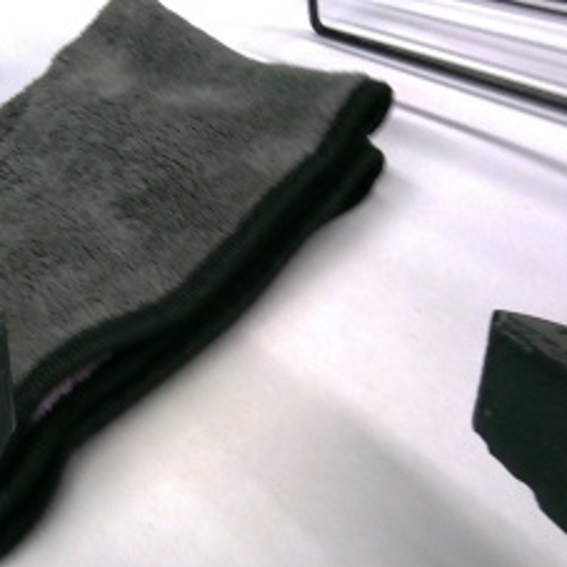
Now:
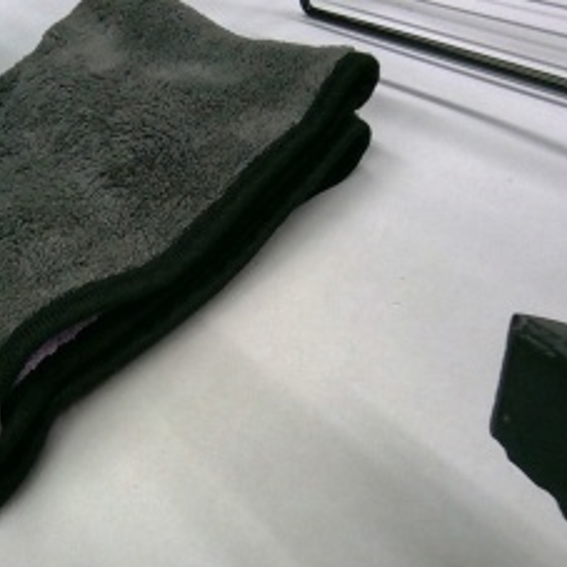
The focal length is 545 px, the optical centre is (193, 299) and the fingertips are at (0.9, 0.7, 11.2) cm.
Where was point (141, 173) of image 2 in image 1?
[153, 204]
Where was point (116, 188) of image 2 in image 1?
[128, 219]
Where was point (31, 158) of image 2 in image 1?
[42, 186]
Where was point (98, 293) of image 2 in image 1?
[112, 331]
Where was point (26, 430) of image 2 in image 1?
[41, 470]
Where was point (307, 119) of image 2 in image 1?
[321, 150]
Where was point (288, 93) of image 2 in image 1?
[301, 121]
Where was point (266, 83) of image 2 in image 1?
[278, 110]
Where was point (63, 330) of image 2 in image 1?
[77, 369]
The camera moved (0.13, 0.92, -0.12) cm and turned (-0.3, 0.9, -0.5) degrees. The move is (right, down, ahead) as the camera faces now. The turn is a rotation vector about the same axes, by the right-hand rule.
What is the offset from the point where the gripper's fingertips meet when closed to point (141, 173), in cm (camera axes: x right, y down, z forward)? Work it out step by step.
Same point in image 1: (153, 204)
Lens distortion: small
Without the rotation = (153, 204) rotated by (0.3, -0.9, 0.5) degrees = (145, 201)
Shift in y = 201 - 173 = 28 px
Pixels from centre = 201 - 299 = -98 px
Depth = (focal length · move down - pixels from centre · move ahead) / shift = (545 · 0.92 - (-98) · (-0.12)) / 28 = (501.4 - 11.76) / 28 = 489.64 / 28 = 17.5 cm
Right of the camera = (x - centre x) · depth / focal length = (141 - 193) · 17.5 / 545 = -1.7 cm
Down from the camera = (y - centre y) · depth / focal length = (173 - 299) · 17.5 / 545 = -4.0 cm
From the fingertips = (right, down, depth) - fingertips = (-1.7, -4.0, 17.5) - (0.9, 0.7, 11.2) = (-2.6, -4.7, 6.3) cm
Between the fingers? no
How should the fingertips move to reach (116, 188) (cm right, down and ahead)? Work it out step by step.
Same point in image 1: (128, 219)
Lens distortion: small
Without the rotation = (128, 219) rotated by (0.3, -0.9, 0.5) degrees = (120, 215)
Shift in y = 215 - 188 = 27 px
Pixels from centre = 215 - 299 = -84 px
Depth = (focal length · move down - pixels from centre · move ahead) / shift = (545 · 0.92 - (-84) · (-0.12)) / 27 = (501.4 - 10.08) / 27 = 491.32 / 27 = 18.2 cm
Right of the camera = (x - centre x) · depth / focal length = (116 - 193) · 18.2 / 545 = -2.6 cm
Down from the camera = (y - centre y) · depth / focal length = (188 - 299) · 18.2 / 545 = -3.7 cm
From the fingertips = (right, down, depth) - fingertips = (-2.6, -3.7, 18.2) - (0.9, 0.7, 11.2) = (-3.5, -4.4, 7.0) cm
Between the fingers? no
